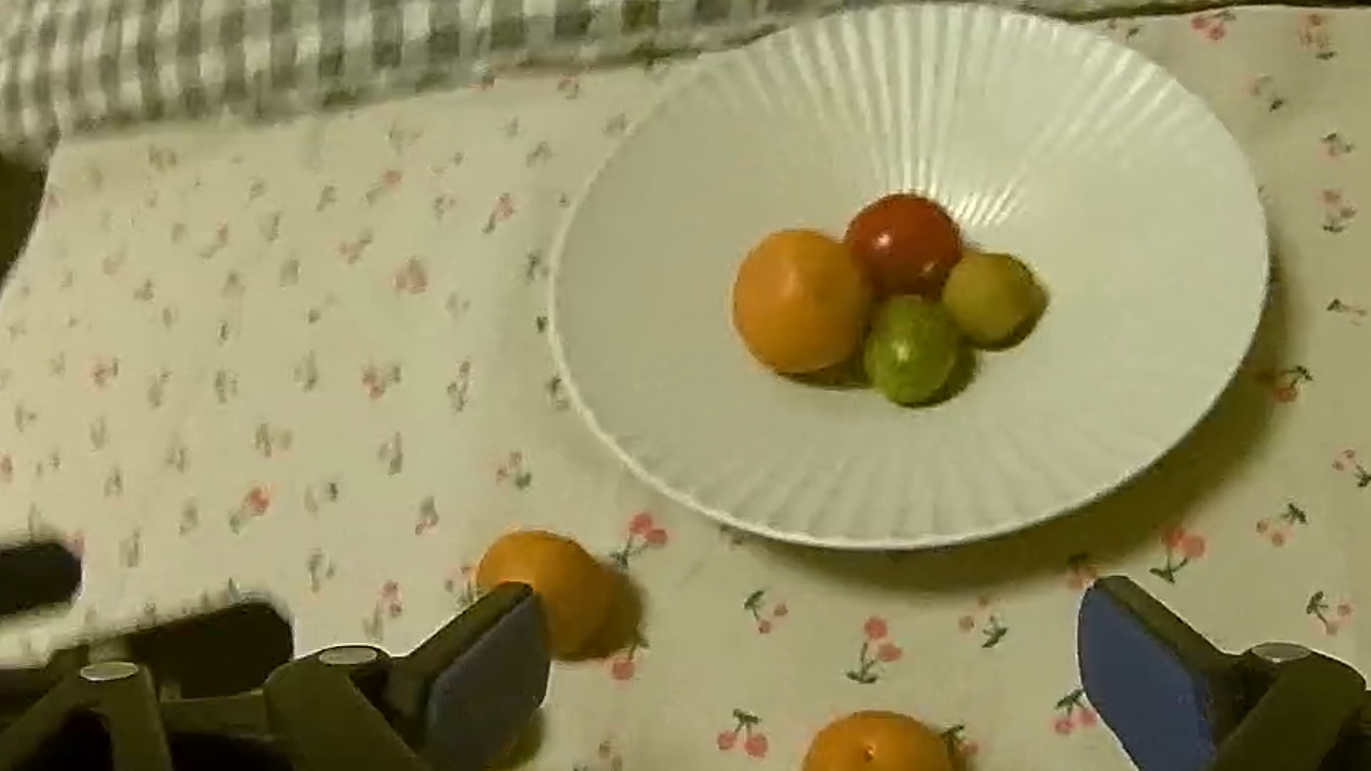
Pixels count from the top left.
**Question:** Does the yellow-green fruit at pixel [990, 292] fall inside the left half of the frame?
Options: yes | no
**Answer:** no

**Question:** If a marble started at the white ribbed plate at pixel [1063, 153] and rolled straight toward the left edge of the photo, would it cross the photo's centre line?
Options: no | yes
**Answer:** yes

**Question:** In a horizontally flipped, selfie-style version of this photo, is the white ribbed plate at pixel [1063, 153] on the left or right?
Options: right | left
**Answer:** left

